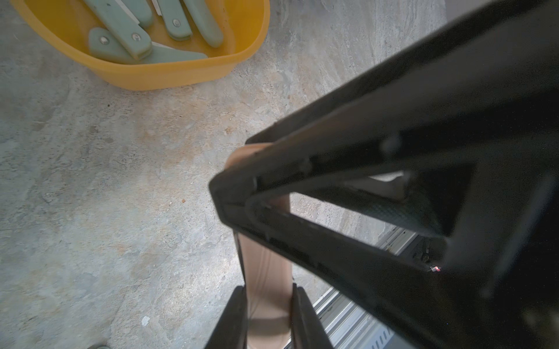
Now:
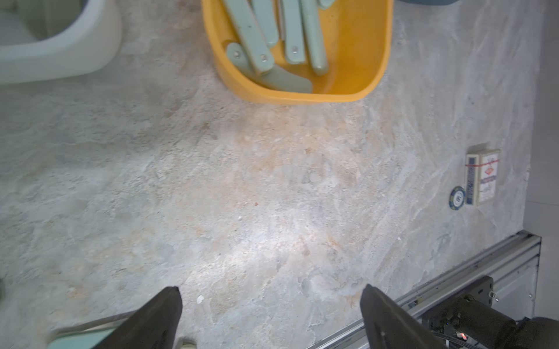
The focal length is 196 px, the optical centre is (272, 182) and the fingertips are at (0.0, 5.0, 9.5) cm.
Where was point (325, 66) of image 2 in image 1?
[218, 34]
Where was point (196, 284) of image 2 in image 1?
[135, 306]
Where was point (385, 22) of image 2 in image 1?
out of view
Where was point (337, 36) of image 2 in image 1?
[224, 1]
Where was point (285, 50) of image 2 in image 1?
[166, 26]
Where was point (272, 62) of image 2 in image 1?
[148, 39]
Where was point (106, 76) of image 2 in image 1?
out of view
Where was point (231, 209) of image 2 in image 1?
[154, 214]
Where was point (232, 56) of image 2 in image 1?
[99, 44]
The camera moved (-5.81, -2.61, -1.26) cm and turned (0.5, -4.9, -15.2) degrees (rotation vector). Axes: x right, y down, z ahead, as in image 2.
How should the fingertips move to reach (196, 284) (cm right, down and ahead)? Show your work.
In image 1: (135, 306)
Lens distortion: small
With the camera's turn undone = (135, 306) rotated by (-0.5, 4.9, 15.2) degrees = (132, 265)
Parallax in x = 132 - 196 = -64 px
Pixels from centre = 132 - 272 = -140 px
Depth = (focal length * move right - pixels from centre * move ahead) / parallax = (196 * (-5.81) - (-140) * (-1.26)) / (-64) = (-1138.76 - 176.4) / (-64) = -1315.16 / (-64) = 20.5 cm
Right of the camera ≈ -8.1 cm
Down from the camera ≈ 10.0 cm
Offset = (right, down, depth) - fingertips = (-8.1, 10.0, 20.5) - (0.0, 5.0, 9.5) = (-8.1, 5.0, 11.0) cm
If I closed now, would that point be between the fingertips? no
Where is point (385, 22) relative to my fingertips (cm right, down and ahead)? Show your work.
In image 1: out of view, so can't triangulate
Depth by eye ≈ 17.5 cm
Right of the camera ≈ 10.1 cm
Down from the camera ≈ -13.4 cm
Offset = (right, down, depth) - fingertips = (10.1, -13.4, 17.5) - (0.0, 5.0, 9.5) = (10.1, -18.4, 8.0) cm
If I closed now, would that point be between the fingertips? no
